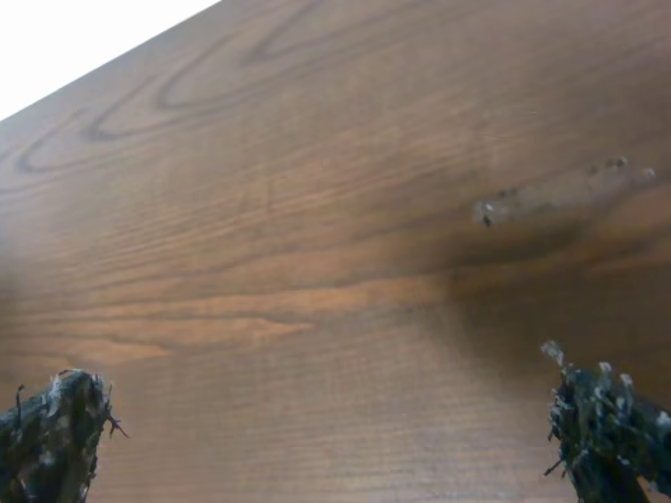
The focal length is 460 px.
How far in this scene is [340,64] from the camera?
33.2 cm

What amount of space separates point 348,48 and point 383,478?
28.5 centimetres

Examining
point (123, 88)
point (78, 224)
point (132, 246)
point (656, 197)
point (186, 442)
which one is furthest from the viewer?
point (123, 88)

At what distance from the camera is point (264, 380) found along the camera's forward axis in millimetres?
257

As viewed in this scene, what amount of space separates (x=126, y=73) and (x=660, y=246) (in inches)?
19.21

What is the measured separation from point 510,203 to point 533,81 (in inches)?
3.05

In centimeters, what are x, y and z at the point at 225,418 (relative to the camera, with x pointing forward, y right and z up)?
(25.8, -6.3, -9.6)

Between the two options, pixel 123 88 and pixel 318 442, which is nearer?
pixel 318 442

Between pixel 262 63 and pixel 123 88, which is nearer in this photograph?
pixel 262 63

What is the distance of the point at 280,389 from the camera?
0.251 m

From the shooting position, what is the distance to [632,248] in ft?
0.673

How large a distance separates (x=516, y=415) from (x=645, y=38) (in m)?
0.206

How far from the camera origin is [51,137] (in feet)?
1.595

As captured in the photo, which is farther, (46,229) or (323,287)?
(46,229)

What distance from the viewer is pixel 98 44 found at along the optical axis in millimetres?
480

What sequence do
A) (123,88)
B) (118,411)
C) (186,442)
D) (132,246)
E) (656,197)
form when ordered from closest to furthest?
(656,197) → (186,442) → (118,411) → (132,246) → (123,88)

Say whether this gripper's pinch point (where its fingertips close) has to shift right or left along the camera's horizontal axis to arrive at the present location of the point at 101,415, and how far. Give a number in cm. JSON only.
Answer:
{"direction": "left", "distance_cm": 4.8}

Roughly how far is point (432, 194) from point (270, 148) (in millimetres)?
131

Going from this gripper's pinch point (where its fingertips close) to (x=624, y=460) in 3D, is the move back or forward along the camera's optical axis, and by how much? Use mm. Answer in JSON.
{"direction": "back", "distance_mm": 22}

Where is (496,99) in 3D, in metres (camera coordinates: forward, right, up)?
(0.264, 0.093, 0.088)

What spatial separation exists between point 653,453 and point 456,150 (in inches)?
8.47

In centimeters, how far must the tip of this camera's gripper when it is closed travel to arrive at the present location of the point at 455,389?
13.6

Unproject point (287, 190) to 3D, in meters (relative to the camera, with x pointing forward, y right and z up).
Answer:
(0.306, -0.033, 0.041)

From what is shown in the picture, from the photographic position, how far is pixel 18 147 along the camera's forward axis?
51.2cm

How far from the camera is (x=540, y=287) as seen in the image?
8.47 inches

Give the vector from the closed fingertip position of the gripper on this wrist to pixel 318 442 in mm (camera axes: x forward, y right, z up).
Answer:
(136, -5, -63)

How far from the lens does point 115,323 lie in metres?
0.327
